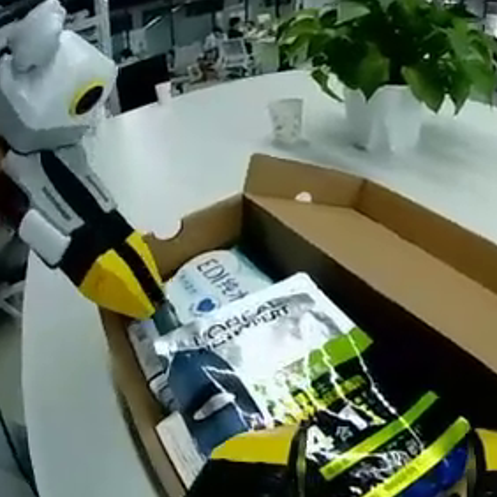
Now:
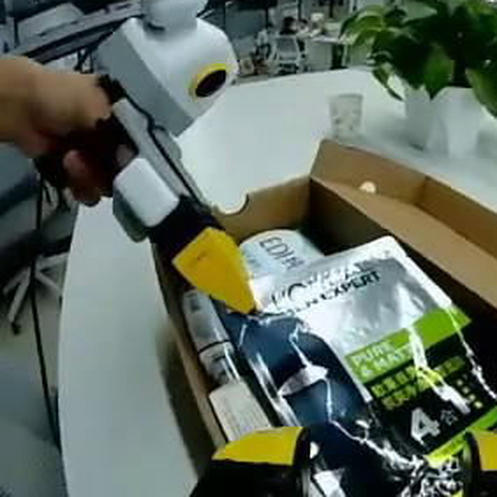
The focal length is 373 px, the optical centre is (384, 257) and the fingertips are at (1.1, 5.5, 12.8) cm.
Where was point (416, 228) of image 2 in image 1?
[349, 238]
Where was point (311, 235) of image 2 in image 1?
[248, 253]
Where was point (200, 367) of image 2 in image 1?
[149, 397]
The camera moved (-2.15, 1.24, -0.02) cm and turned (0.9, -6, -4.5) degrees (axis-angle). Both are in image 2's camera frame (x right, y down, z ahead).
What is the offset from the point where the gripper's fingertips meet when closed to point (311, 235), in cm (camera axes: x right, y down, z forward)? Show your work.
In image 1: (248, 253)
Lens distortion: too large to triangulate
Depth ≈ 34.0 cm
Right of the camera ≈ -6.8 cm
Down from the camera ≈ -2.1 cm
From the fingertips = (right, down, depth) - fingertips = (-6.8, -2.1, 34.0) - (1.1, 5.5, 12.8) = (-7.9, -7.6, 21.2) cm
Is that point where the fingertips would close? no
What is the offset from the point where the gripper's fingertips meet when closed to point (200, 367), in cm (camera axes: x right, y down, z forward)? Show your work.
In image 1: (149, 397)
Lens distortion: too large to triangulate
Depth ≈ 21.1 cm
Right of the camera ≈ -11.9 cm
Down from the camera ≈ 7.0 cm
From the fingertips = (right, down, depth) - fingertips = (-11.9, 7.0, 21.1) - (1.1, 5.5, 12.8) = (-13.0, 1.5, 8.3) cm
Is that point where the fingertips would close? no
